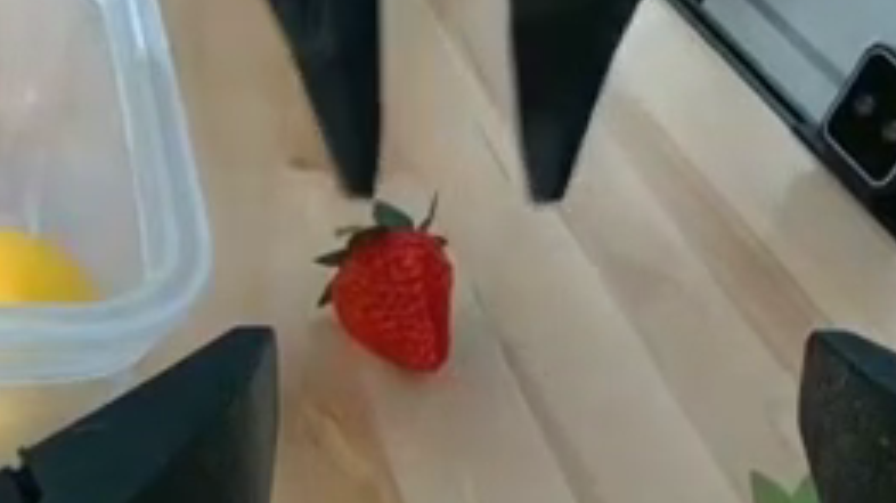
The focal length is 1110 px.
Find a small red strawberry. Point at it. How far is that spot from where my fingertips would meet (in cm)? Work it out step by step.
Where the fingertips would meet: pixel (547, 376), depth ≈ 11.0 cm
Small red strawberry: pixel (391, 289), depth ≈ 28.8 cm
Ahead = object depth − fingertip depth = 28.8 − 11.0 = 17.8 cm
Right of the fingertips ≈ -2.4 cm
Down from the fingertips ≈ 0.9 cm
Total distance = √(ahead² + right² + down²) = √(17.8² + (-2.4)² + 0.9²) = 18.0 cm
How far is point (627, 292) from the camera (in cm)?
35.3
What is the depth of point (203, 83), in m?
0.388
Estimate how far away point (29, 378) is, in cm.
19.7
